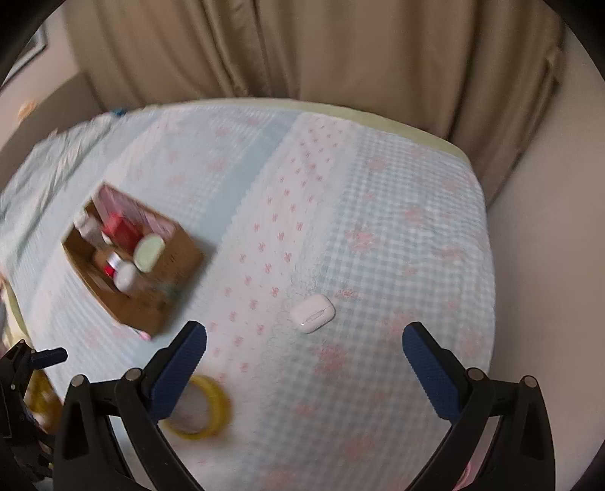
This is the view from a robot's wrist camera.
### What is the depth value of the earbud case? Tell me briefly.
Around 30.6 cm.

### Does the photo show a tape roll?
Yes.

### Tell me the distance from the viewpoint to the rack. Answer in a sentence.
I can't spot any rack.

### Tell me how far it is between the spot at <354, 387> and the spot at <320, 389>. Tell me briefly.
Just about 4.4 cm.

